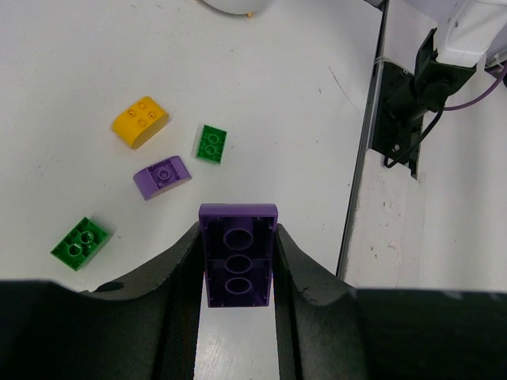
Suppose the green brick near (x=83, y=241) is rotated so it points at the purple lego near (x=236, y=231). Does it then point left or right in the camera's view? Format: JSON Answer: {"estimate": "right"}
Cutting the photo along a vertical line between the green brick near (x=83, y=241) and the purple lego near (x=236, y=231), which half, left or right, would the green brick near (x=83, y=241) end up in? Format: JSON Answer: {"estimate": "left"}
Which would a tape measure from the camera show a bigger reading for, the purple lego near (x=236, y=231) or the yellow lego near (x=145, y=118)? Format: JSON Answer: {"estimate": "the yellow lego"}
